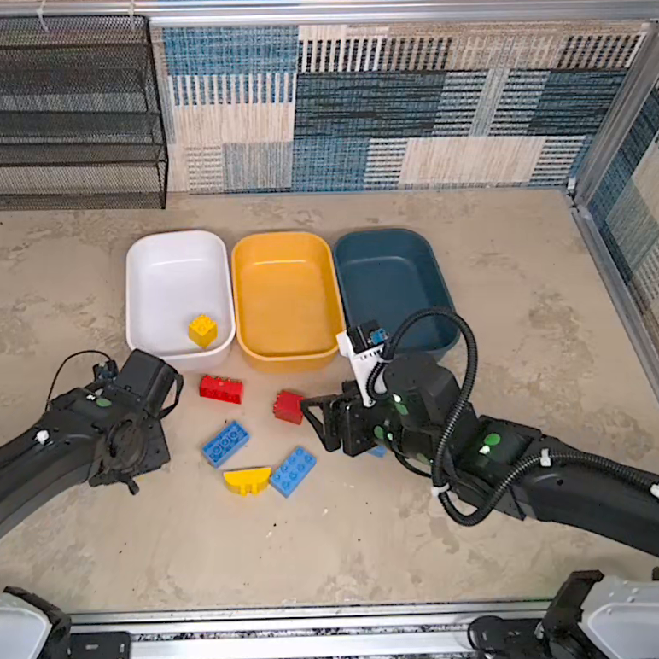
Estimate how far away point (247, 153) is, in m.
1.20
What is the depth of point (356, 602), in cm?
80.4
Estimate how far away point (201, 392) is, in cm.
95.8
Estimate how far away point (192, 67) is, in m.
1.06
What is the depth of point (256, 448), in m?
0.92
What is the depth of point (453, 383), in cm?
63.3
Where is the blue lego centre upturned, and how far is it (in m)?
(228, 441), 0.908 m
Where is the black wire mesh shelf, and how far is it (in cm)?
(32, 112), 112.2 cm
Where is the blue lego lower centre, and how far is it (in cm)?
(297, 466), 88.7 cm
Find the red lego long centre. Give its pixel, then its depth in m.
(210, 387), 0.962 m
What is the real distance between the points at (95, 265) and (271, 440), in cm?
45.1
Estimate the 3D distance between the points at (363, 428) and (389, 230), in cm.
45.2
